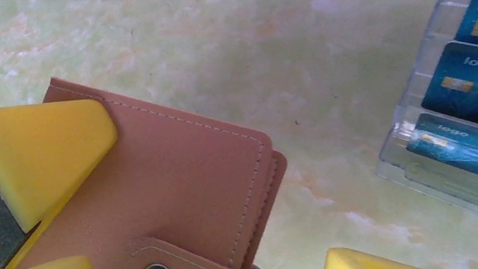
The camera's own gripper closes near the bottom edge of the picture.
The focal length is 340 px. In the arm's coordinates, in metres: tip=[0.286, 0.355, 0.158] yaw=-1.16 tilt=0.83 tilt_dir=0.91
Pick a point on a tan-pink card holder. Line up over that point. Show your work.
Tan-pink card holder: at (181, 187)
Where the gripper would land: (227, 263)
Offset right in the image ≈ -0.010 m
Offset up in the image ≈ 0.023 m
Image right, in the arm's axes = (cos(yaw), sin(yaw)) = (cos(-1.16), sin(-1.16)) = (0.399, -0.917)
Image up, in the arm's axes = (-sin(yaw), cos(yaw)) = (0.917, 0.399)
Move = offset right × image right + offset up × image up = -0.010 × (0.399, -0.917) + 0.023 × (0.917, 0.399) = (0.017, 0.018) m
Target = tip + move = (0.286, 0.355) + (0.017, 0.018) = (0.303, 0.373) m
Length of the move = √(0.017² + 0.018²) = 0.025 m
Lined up to begin with (within 0.02 m)? 0.025 ≥ 0.02, so no
